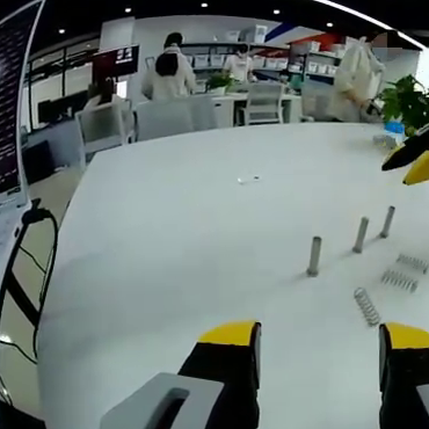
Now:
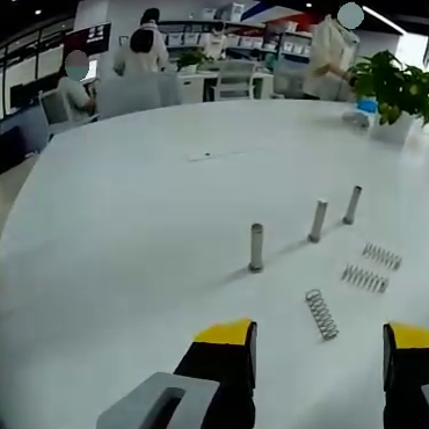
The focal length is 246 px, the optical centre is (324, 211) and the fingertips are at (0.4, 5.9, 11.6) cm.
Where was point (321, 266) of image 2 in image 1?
[365, 271]
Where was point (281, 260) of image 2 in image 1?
[333, 266]
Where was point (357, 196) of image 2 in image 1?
[391, 214]
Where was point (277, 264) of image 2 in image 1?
[330, 270]
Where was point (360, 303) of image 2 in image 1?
[396, 299]
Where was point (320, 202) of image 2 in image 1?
[363, 218]
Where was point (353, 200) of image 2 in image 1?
[388, 218]
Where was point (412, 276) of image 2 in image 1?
out of view
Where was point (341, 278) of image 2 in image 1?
[381, 280]
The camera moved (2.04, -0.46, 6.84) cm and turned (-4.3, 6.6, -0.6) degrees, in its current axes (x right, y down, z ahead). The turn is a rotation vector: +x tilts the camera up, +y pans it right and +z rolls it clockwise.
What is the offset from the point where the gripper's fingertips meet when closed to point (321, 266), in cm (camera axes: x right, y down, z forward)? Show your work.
Same point in image 1: (365, 271)
Lens distortion: too large to triangulate
Estimated depth: about 28.4 cm
Right of the camera = (x - centre x) * depth / focal length = (321 - 324) * 28.4 / 246 = -0.3 cm
Down from the camera = (y - centre y) * depth / focal length = (266 - 211) * 28.4 / 246 = 6.3 cm
From the fingertips = (right, down, depth) - fingertips = (-0.3, 6.3, 28.4) - (0.4, 5.9, 11.6) = (-0.7, 0.4, 16.8) cm
Would the fingertips close on that exact spot? no
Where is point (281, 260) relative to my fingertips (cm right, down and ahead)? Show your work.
Same point in image 1: (333, 266)
Lens distortion: small
With the camera's turn undone = (333, 266) rotated by (4.3, -6.6, 0.6) degrees = (304, 247)
Shift in x = 304 - 281 = 23 px
Pixels from centre = 304 - 324 = -20 px
Depth = (focal length * move right - pixels from centre * move ahead) / shift = (246 * 2.04 - (-20) * 6.84) / 23 = (501.84 - (-136.8)) / 23 = 638.64 / 23 = 27.8 cm
Right of the camera: about -5.0 cm
Down from the camera: about 5.6 cm
From the fingertips = (right, down, depth) - fingertips = (-5.0, 5.6, 27.8) - (0.4, 5.9, 11.6) = (-5.4, -0.3, 16.2) cm
Would the fingertips close on that exact spot? no
